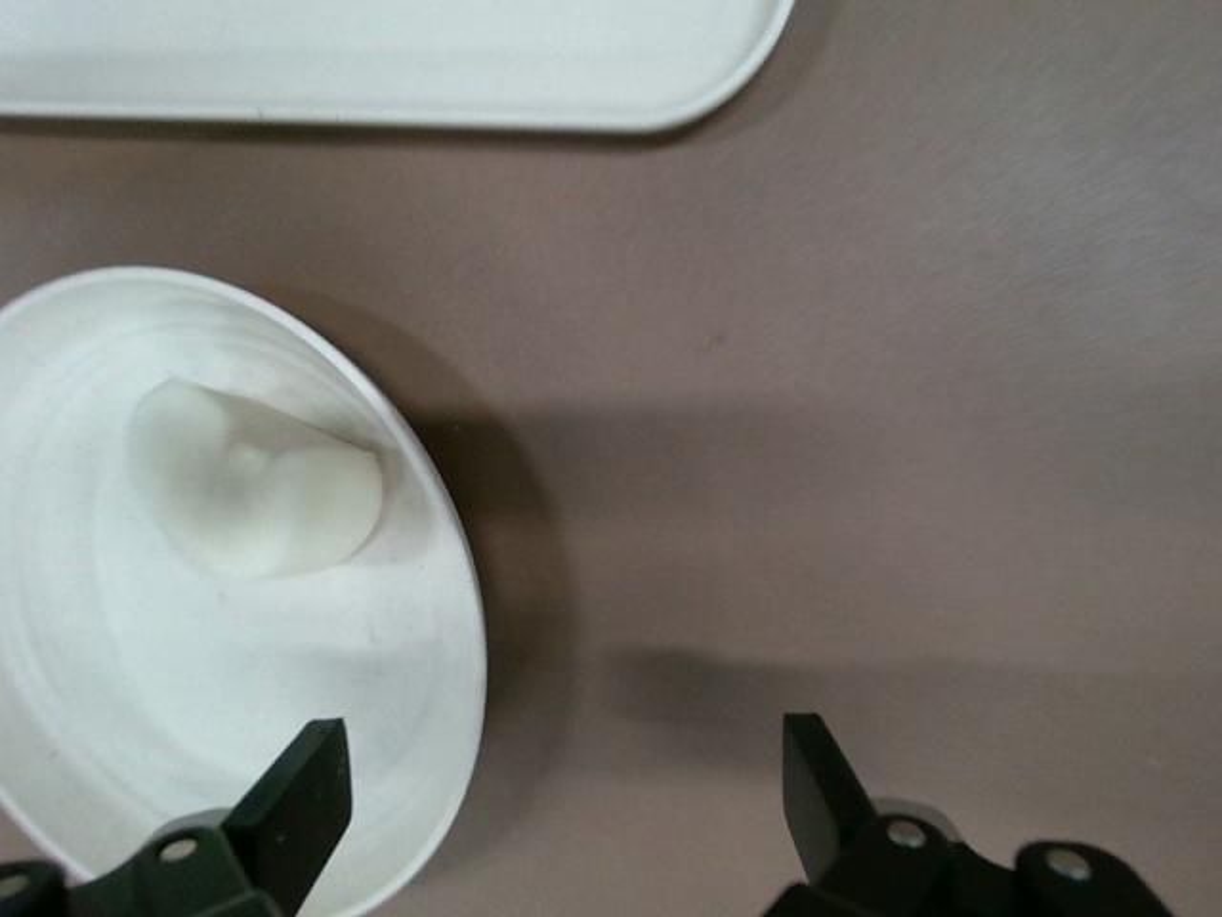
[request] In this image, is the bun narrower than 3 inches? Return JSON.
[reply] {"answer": true}
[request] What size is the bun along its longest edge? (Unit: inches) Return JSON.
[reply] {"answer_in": 2.8}
